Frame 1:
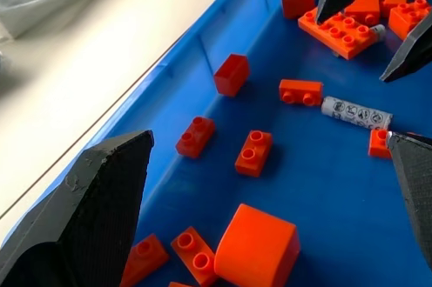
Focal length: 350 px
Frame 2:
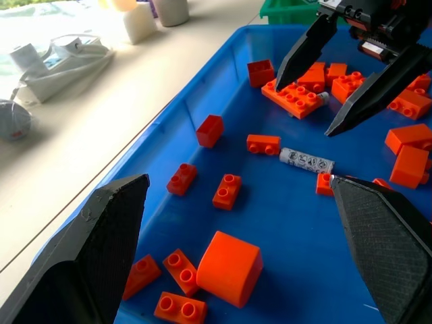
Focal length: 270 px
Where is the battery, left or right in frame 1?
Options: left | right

right

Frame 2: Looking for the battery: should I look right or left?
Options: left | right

right

